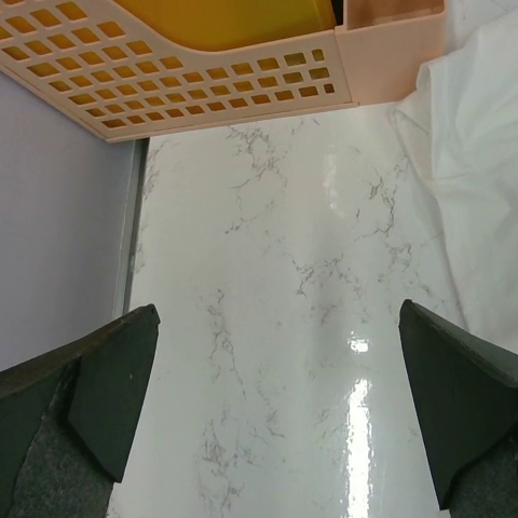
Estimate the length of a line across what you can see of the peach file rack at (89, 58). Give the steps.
Actual span: about 31.2 cm
Edge pixels: (3, 71), (417, 71)
Apparent span = 417 - 3 = 414 px
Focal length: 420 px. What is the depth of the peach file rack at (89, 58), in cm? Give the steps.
Depth = focal length * actual span / apparent span = 420 * 31.2 / 414 = 31.7 cm
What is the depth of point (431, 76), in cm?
29.6
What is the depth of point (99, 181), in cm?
42.2
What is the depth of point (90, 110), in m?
0.374
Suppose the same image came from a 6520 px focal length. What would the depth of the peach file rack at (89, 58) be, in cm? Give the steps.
Depth = focal length * actual span / apparent span = 6520 * 31.2 / 414 = 491.4 cm
